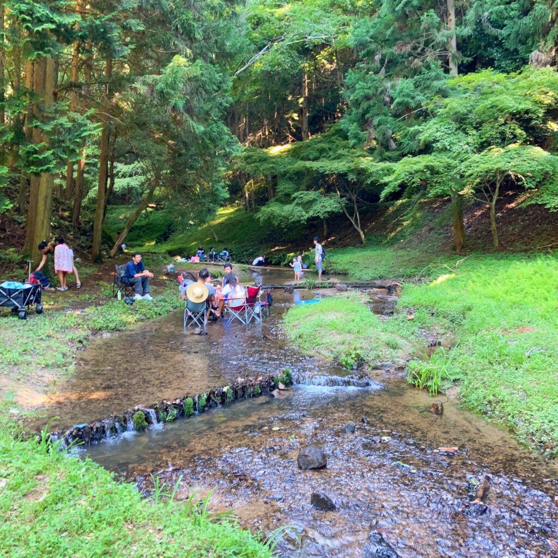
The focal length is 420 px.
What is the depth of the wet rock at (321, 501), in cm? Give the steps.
Edge pixels: (310, 499), (335, 505)
Real size ≈ 21.3 cm
Apparent size = √((335 − 310)² + (505 − 499)²) = 26 px
Depth = focal length × real size / apparent size = 420 × 21.3 / 26 = 344.1 cm
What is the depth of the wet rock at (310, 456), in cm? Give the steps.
Edge pixels: (296, 458), (327, 458)
Real size ≈ 29.2 cm
Apparent size = 327 − 296 = 31 px
Depth = focal length × real size / apparent size = 420 × 29.2 / 31 = 395.6 cm
